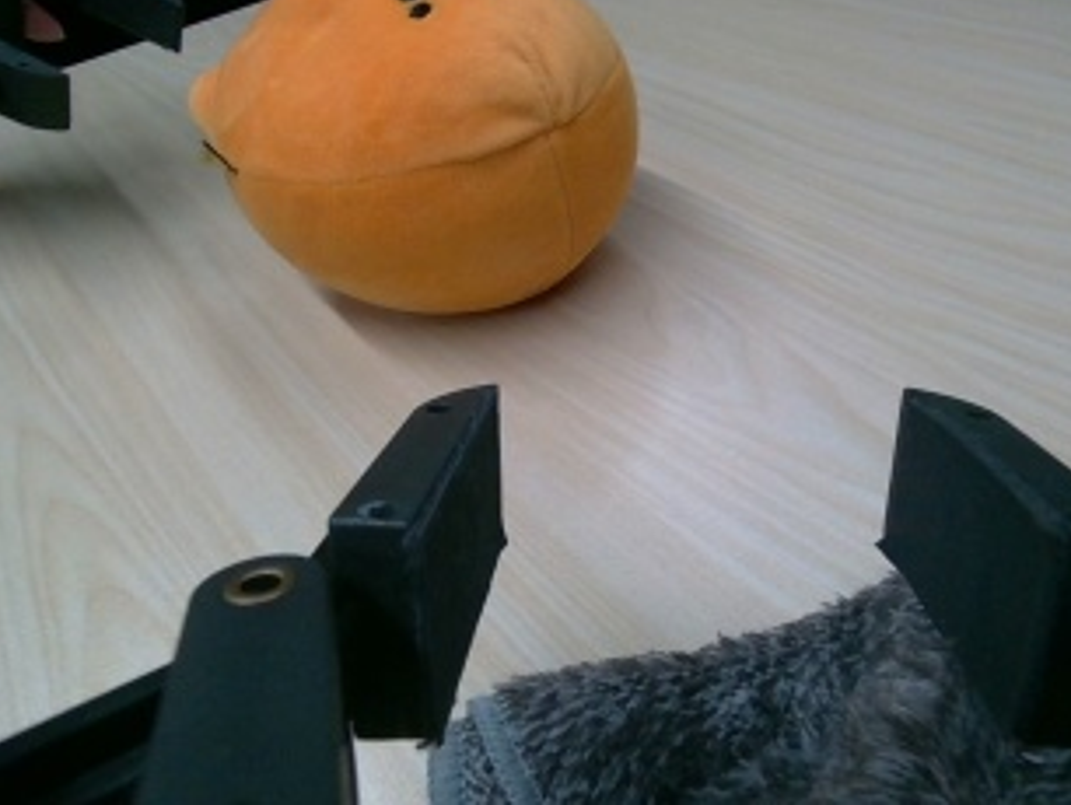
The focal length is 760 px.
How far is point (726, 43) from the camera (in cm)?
41.2
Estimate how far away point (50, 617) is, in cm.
19.3
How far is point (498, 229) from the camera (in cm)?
21.6
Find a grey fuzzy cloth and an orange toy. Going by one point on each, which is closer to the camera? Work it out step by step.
Grey fuzzy cloth: at (820, 708), depth ≈ 14.0 cm
Orange toy: at (414, 110), depth ≈ 19.7 cm
Compare the depths: 14.0 < 19.7
Answer: grey fuzzy cloth
